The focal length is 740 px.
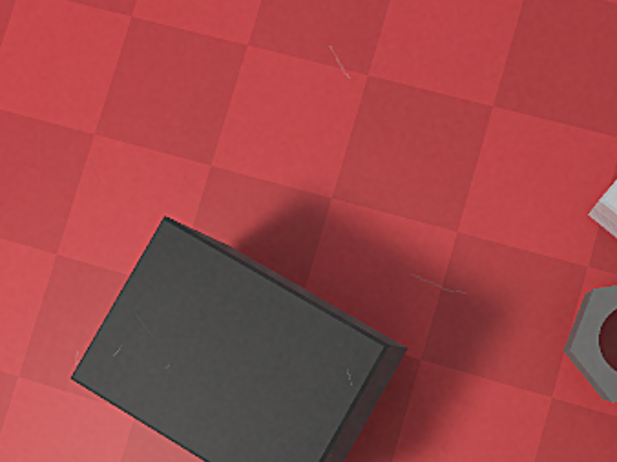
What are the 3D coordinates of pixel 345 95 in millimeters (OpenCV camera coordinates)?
(15, -52, 293)

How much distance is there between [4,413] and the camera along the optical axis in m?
0.301

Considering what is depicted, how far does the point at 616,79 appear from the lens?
10.67 inches

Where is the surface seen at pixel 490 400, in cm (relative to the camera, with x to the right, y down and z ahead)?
(6.6, 6.2, 26.1)

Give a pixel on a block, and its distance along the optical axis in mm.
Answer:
(238, 366), 221 mm

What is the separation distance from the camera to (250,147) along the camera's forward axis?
0.298 m

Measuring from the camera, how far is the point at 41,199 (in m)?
0.313

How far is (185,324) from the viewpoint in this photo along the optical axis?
22.7cm

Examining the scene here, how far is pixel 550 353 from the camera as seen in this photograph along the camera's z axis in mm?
259

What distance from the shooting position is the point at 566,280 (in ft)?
0.861

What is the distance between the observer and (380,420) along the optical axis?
0.881 feet
